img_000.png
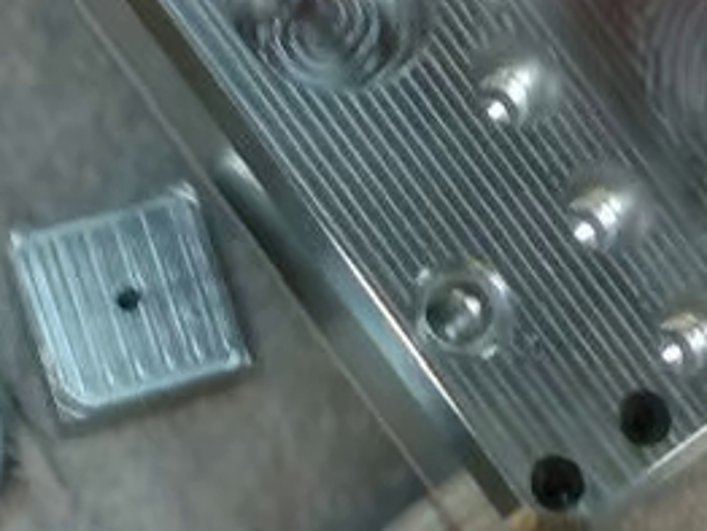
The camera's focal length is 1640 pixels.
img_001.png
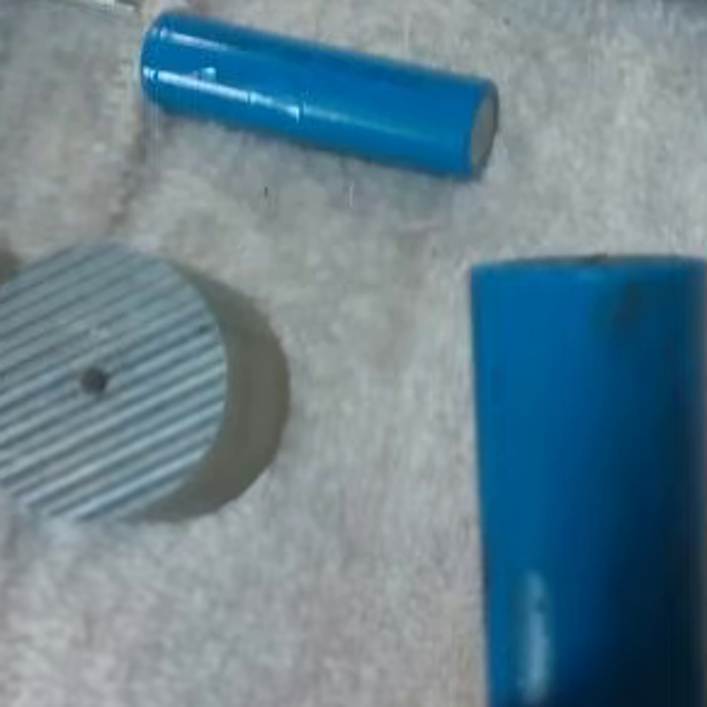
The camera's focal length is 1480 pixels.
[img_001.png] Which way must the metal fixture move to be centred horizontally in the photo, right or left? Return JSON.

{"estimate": "right"}

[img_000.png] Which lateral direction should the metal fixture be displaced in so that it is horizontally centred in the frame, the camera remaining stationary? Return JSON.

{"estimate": "right"}

